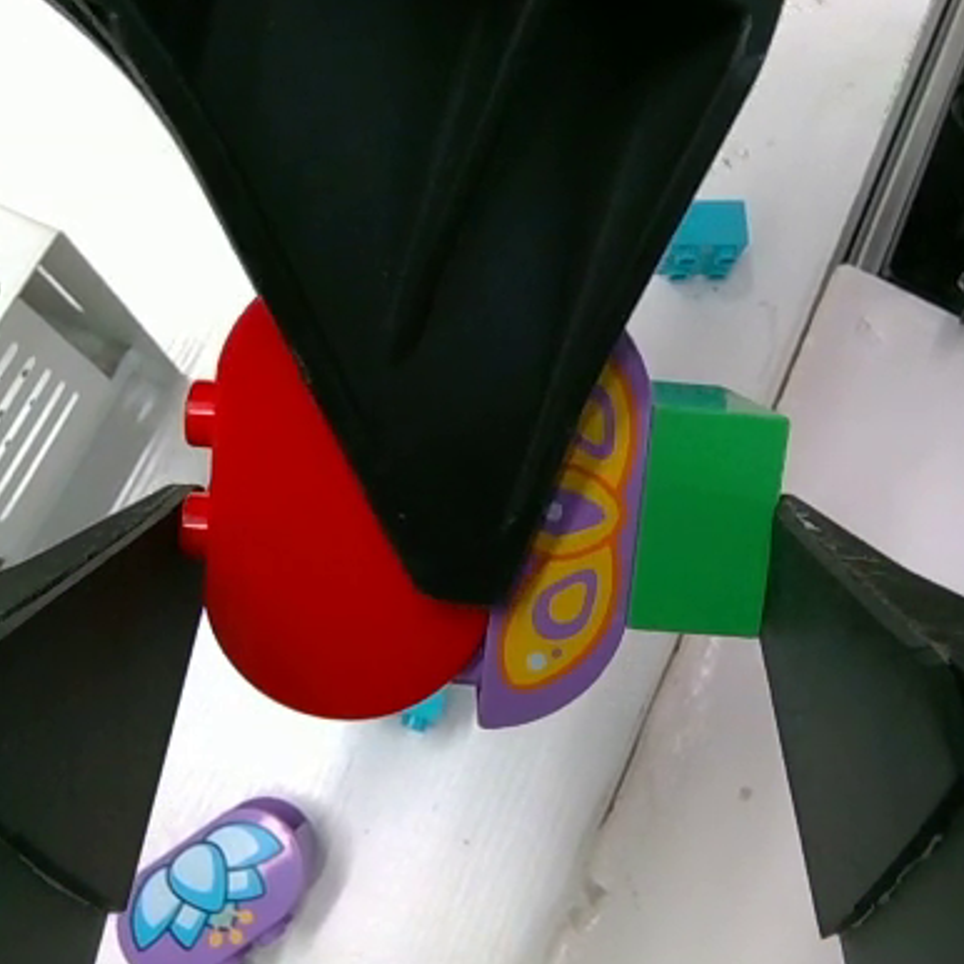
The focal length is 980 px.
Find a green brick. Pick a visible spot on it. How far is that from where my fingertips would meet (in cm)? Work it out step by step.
Where the fingertips would meet: pixel (477, 514), depth ~ 14.9 cm
Green brick: pixel (718, 445), depth ~ 13.4 cm
Ahead = object depth - fingertip depth = 13.4 - 14.9 = -1.5 cm
Right of the fingertips ~ 3.3 cm
Down from the fingertips ~ -1.1 cm
Distance = sqrt(ahead**2 + right**2 + down**2) = sqrt((-1.5)**2 + 3.3**2 + (-1.1)**2) = 3.8 cm
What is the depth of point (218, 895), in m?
0.316
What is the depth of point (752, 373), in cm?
40.8
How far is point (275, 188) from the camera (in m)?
0.103
